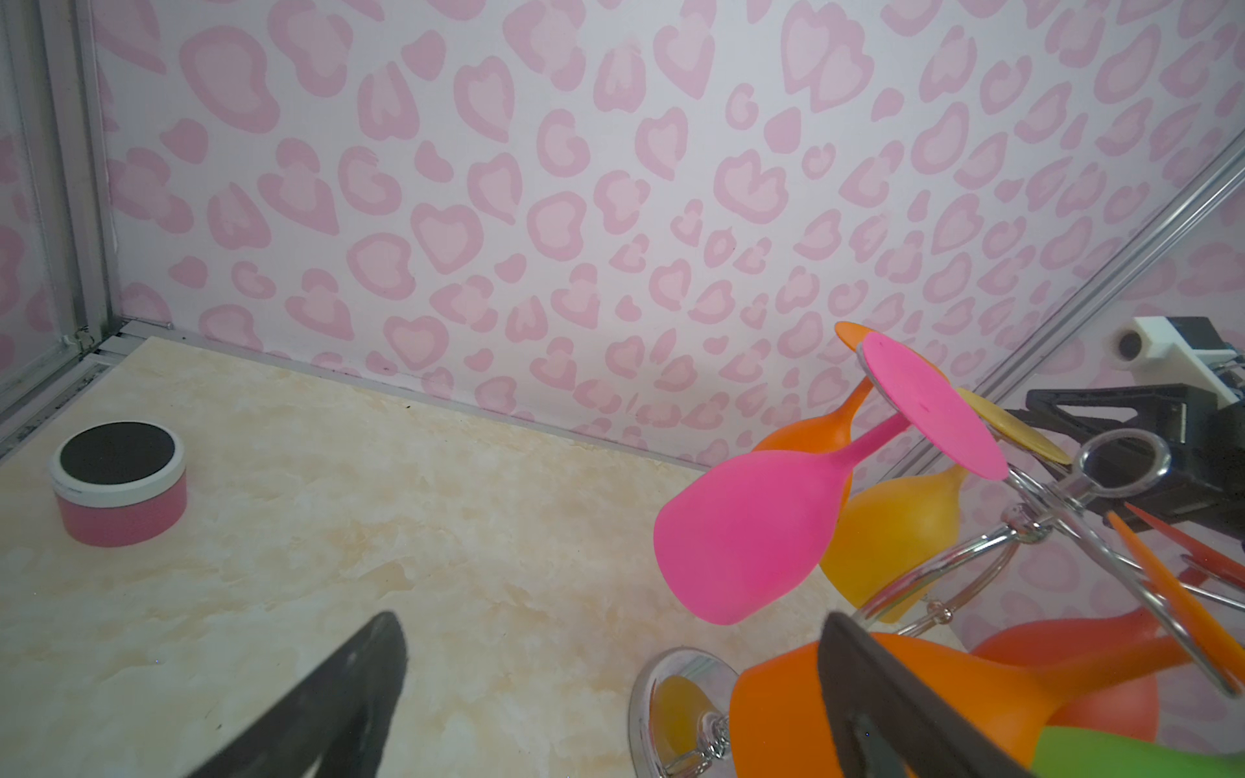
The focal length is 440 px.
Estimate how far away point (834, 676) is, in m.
0.087
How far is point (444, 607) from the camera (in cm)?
37.2
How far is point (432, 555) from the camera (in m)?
0.400
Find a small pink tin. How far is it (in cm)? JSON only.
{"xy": [117, 491], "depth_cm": 27.9}
